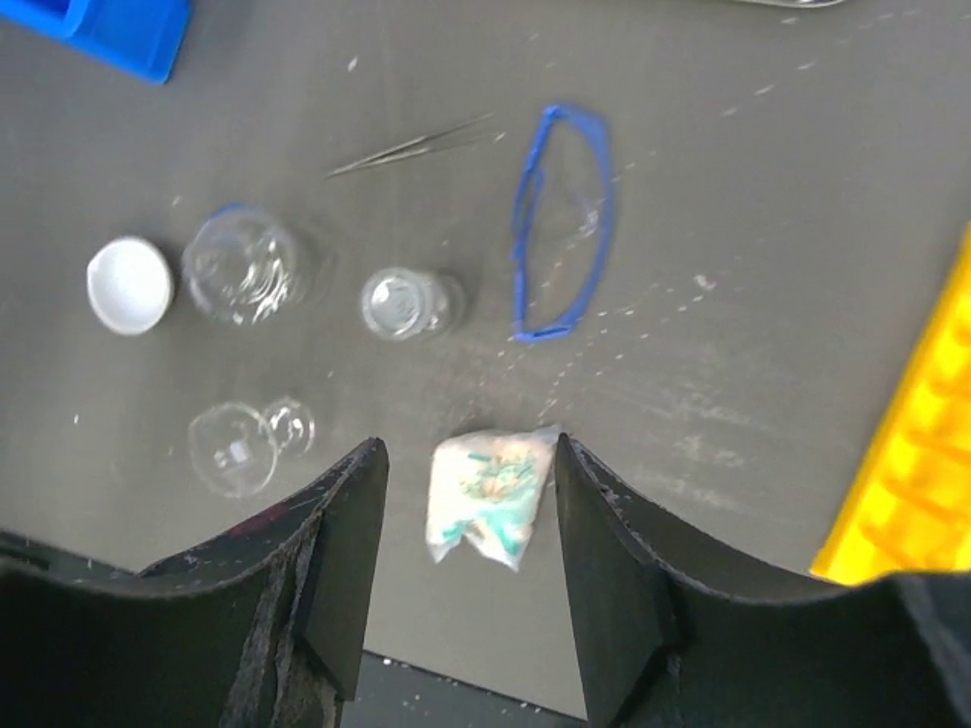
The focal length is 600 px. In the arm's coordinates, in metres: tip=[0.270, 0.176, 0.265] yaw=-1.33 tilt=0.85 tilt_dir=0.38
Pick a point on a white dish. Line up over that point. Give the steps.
White dish: at (129, 276)
Spot straight below the gripper: (533, 388)
Gap right in the image ≈ -0.283 m
Gap up in the image ≈ 0.076 m
Image right, in the arm's axes = (cos(yaw), sin(yaw)) = (cos(-1.33), sin(-1.33)) = (0.238, -0.971)
Image up, in the arm's axes = (-sin(yaw), cos(yaw)) = (0.971, 0.238)
Move = gap right × image right + gap up × image up = -0.283 × (0.238, -0.971) + 0.076 × (0.971, 0.238) = (0.006, 0.293) m
Target = tip + move = (0.270, 0.176) + (0.006, 0.293) = (0.276, 0.469) m
Distance to move = √(0.006² + 0.293²) = 0.293 m
Lined up already (within 0.02 m)? 0.293 ≥ 0.02, so no
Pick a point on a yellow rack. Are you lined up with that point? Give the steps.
Yellow rack: at (905, 516)
Spot straight below the gripper: (533, 388)
Gap right in the image ≈ 0.228 m
Gap up in the image ≈ -0.074 m
Image right, in the arm's axes = (cos(yaw), sin(yaw)) = (cos(-1.33), sin(-1.33)) = (0.238, -0.971)
Image up, in the arm's axes = (-sin(yaw), cos(yaw)) = (0.971, 0.238)
Move = gap right × image right + gap up × image up = 0.228 × (0.238, -0.971) + (-0.074) × (0.971, 0.238) = (-0.018, -0.239) m
Target = tip + move = (0.270, 0.176) + (-0.018, -0.239) = (0.252, -0.063) m
Distance to move = √((-0.018)² + (-0.239)²) = 0.240 m
Lined up (within 0.02 m)? 0.240 ≥ 0.02, so no
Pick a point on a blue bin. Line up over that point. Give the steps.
Blue bin: at (132, 34)
Spot straight below the gripper: (533, 388)
Gap right in the image ≈ -0.254 m
Gap up in the image ≈ 0.226 m
Image right, in the arm's axes = (cos(yaw), sin(yaw)) = (cos(-1.33), sin(-1.33)) = (0.238, -0.971)
Image up, in the arm's axes = (-sin(yaw), cos(yaw)) = (0.971, 0.238)
Move = gap right × image right + gap up × image up = -0.254 × (0.238, -0.971) + 0.226 × (0.971, 0.238) = (0.159, 0.300) m
Target = tip + move = (0.270, 0.176) + (0.159, 0.300) = (0.429, 0.476) m
Distance to move = √(0.159² + 0.300²) = 0.340 m
Lined up already (within 0.02 m)? 0.340 ≥ 0.02, so no
